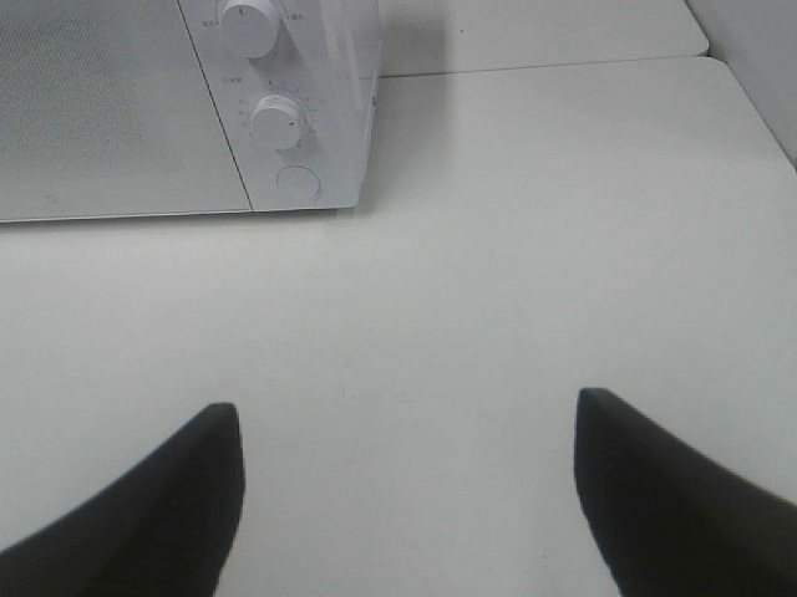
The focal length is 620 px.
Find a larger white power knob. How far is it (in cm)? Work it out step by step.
Pixel: (250, 21)
Endpoints: (221, 29), (279, 29)
Size in pixels = 279 - 221 = 58 px
Real size: about 3.8 cm
Distance = focal length * real size / size in pixels = 620 * 3.8 / 58 = 40.6 cm
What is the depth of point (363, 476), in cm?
38.0
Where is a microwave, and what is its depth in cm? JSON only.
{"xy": [145, 106], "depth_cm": 46.7}
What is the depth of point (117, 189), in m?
0.526
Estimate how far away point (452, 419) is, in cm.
40.2
